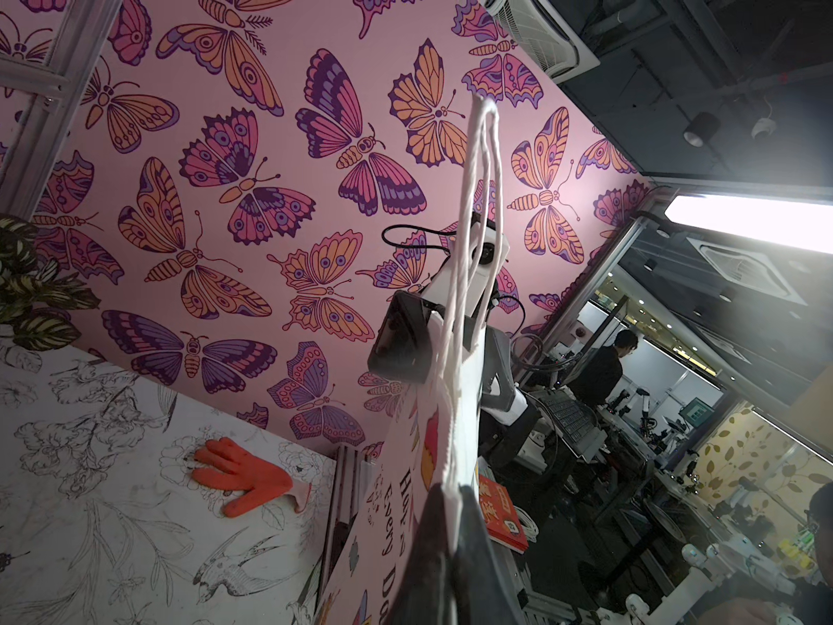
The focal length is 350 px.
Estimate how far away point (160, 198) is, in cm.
64.2
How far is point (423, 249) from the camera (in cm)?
76.0
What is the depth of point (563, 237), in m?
0.807
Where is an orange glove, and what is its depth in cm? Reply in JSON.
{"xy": [245, 472], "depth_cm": 65.5}
